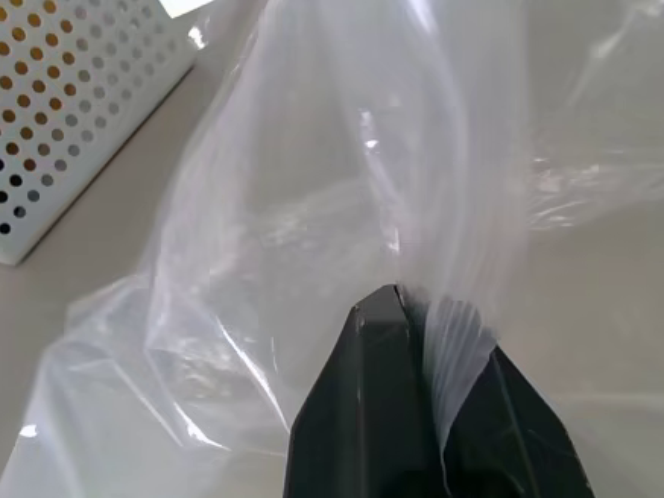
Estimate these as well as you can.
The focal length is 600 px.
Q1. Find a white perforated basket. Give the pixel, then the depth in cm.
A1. [20, 111], 44 centimetres

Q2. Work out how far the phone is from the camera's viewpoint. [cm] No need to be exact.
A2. not in this picture

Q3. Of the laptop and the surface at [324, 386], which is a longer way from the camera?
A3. can't see any laptop

